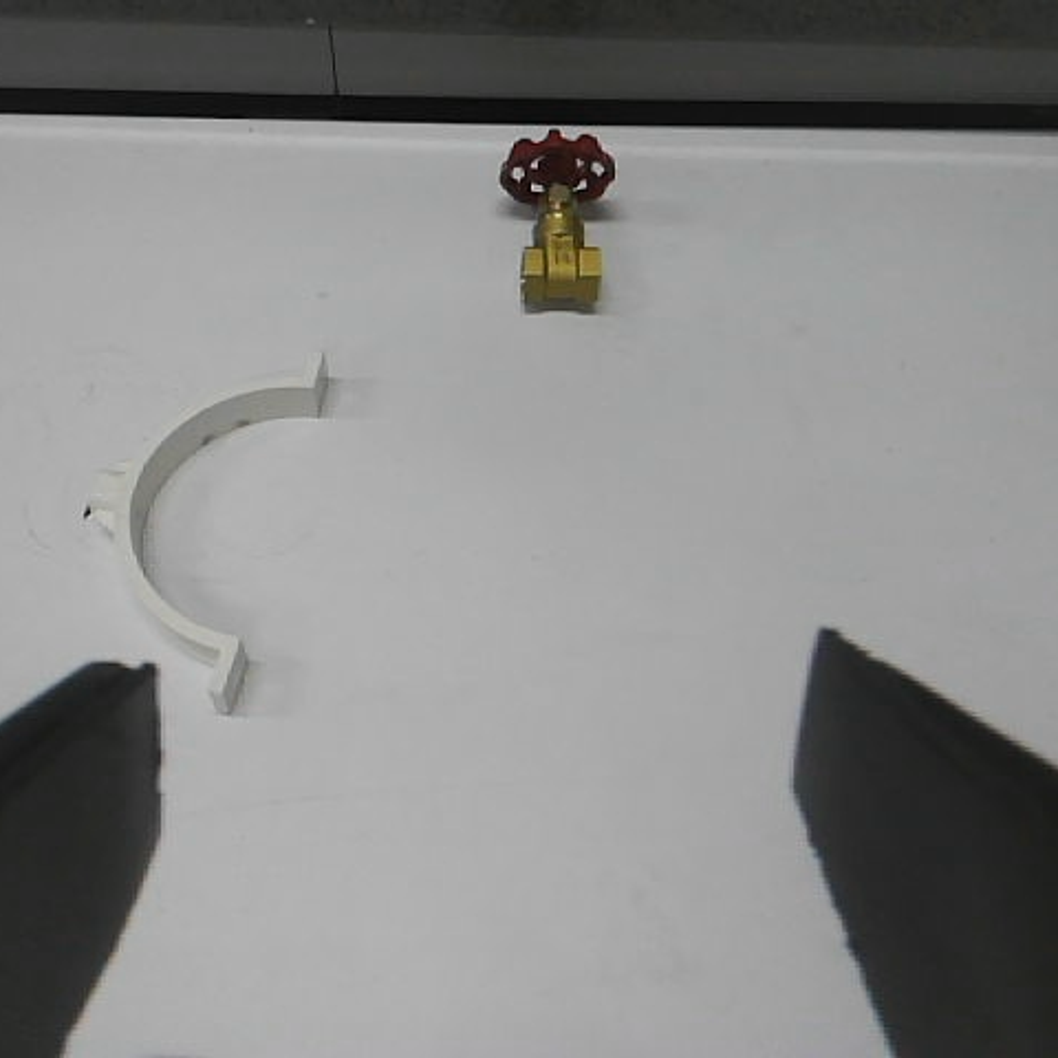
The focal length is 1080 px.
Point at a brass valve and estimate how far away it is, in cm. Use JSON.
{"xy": [554, 175], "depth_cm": 49.1}
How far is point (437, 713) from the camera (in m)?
0.382
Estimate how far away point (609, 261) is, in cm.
50.0
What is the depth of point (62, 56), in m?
0.524
